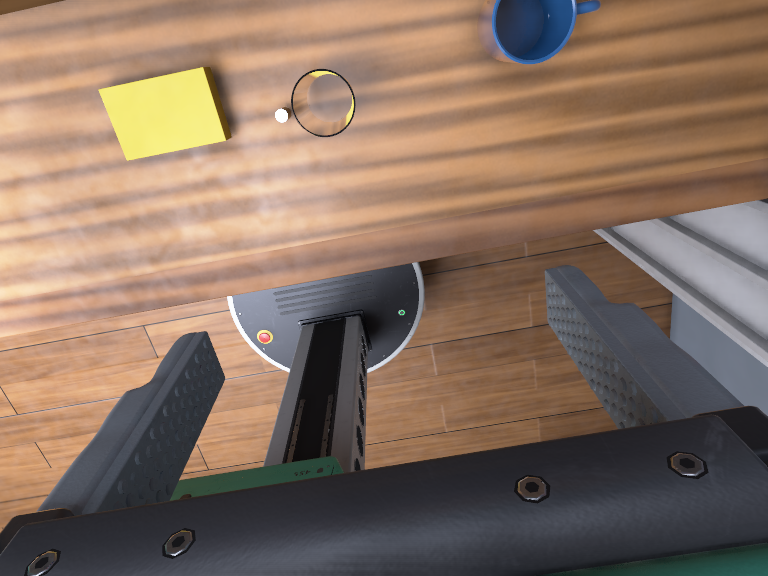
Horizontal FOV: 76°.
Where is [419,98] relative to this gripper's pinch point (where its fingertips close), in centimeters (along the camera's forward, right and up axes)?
(45.7, 4.7, 25.1)

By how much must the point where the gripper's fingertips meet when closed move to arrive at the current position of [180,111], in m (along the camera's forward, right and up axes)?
(0.432, -0.244, 0.226)

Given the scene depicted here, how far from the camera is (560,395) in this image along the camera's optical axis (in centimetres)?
192.6

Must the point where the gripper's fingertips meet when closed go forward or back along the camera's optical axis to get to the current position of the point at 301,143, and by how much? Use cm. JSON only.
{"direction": "forward", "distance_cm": 47.7}

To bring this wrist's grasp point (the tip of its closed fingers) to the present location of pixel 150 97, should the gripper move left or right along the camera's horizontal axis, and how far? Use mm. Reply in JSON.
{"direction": "left", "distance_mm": 277}

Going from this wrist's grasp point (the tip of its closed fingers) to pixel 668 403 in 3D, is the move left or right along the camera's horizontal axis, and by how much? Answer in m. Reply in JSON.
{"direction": "right", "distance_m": 0.057}

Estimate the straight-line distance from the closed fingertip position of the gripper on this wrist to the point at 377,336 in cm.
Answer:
133.3

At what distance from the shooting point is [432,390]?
190.7 centimetres

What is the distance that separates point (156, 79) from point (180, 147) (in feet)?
0.260

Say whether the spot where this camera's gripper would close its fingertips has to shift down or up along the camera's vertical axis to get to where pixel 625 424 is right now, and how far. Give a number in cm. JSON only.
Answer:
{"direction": "down", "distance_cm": 1.8}

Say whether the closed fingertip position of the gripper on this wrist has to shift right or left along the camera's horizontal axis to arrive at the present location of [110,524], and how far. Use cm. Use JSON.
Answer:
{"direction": "left", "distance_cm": 4.0}

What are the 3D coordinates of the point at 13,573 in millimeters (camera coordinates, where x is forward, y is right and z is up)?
(71, -54, -41)

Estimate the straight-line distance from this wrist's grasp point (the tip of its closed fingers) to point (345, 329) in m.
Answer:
1.225

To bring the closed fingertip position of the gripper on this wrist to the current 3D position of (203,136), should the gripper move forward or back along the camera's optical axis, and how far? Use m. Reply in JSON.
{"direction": "forward", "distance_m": 0.445}

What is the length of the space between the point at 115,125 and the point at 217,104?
0.127m

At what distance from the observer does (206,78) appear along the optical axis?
0.582m

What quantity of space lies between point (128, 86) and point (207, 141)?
0.105 m

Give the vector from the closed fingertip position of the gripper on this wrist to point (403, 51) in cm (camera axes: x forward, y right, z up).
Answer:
(43.4, 2.6, 29.9)

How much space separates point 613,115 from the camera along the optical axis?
0.633 m

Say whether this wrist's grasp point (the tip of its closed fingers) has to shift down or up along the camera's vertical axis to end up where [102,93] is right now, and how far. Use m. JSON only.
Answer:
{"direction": "up", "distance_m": 0.244}
